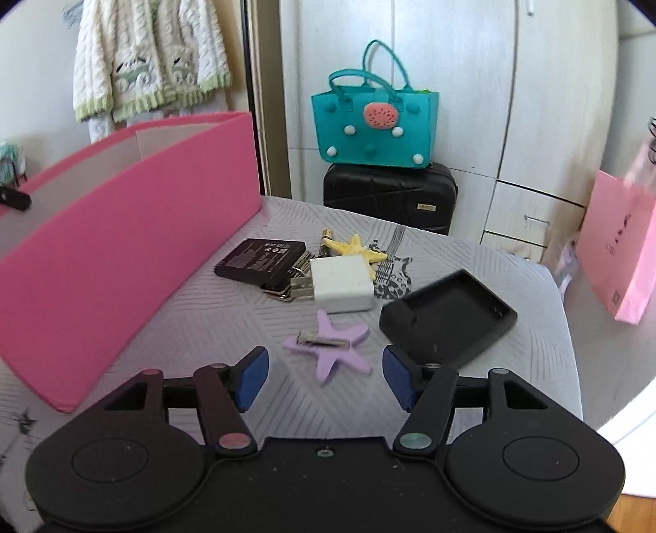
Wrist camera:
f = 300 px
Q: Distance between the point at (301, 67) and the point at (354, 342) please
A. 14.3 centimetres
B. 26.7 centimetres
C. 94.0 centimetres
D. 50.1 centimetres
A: C
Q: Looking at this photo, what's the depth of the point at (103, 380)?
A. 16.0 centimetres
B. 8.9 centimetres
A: A
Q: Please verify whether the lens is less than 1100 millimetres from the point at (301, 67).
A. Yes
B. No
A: A
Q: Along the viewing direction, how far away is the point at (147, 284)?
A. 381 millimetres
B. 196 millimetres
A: B
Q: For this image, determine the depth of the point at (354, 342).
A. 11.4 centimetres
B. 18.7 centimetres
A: B
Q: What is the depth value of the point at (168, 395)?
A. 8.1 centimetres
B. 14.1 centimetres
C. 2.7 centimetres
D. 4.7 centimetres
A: A
